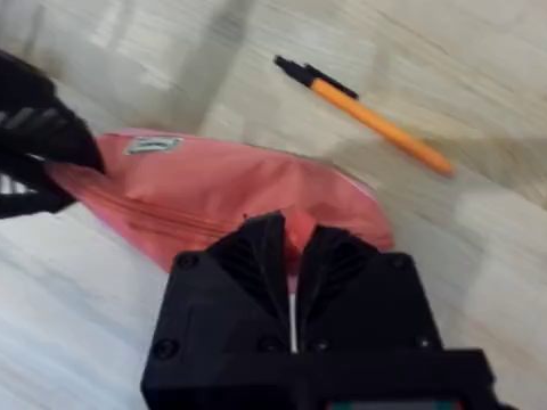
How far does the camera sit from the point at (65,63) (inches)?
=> 13.0 in
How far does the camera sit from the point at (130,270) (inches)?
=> 13.3 in
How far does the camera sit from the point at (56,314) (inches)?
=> 13.9 in
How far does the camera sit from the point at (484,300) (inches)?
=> 11.4 in
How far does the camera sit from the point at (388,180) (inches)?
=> 11.6 in
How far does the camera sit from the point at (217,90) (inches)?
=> 12.3 in
